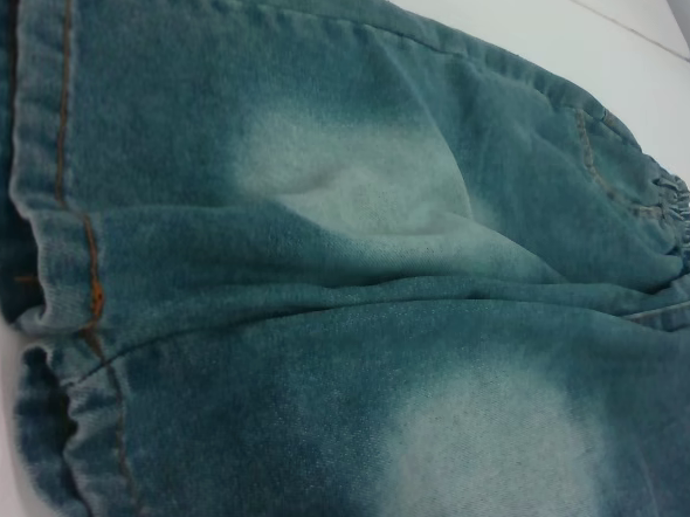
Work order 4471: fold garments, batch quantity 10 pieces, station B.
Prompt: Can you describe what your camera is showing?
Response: A pair of blue-green denim bottoms with faded patches, stitched hems and a gathered waistband lies on a white surface.

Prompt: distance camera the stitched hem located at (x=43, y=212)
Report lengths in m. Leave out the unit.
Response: 0.203

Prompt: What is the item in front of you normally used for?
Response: Being worn as clothing

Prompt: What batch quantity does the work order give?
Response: 10 pieces

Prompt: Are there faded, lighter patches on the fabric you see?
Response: Yes, there are

